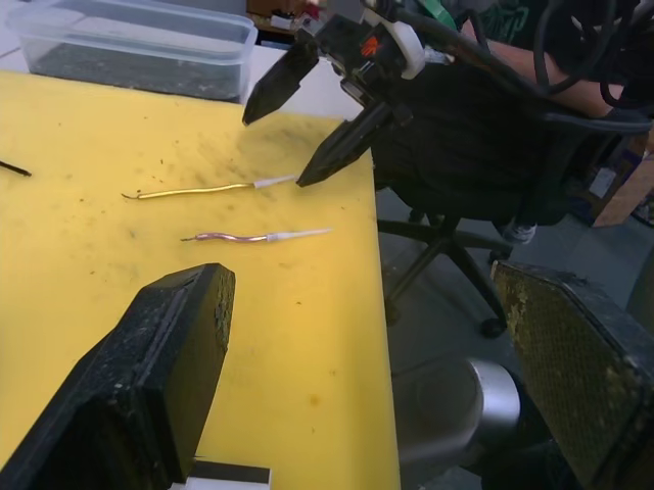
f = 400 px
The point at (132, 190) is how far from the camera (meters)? 0.260 meters
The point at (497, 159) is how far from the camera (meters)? 0.841 meters
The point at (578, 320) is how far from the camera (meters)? 0.069 meters
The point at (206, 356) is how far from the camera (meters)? 0.078 meters
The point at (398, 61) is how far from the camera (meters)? 0.264 meters
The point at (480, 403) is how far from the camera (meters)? 0.335 meters
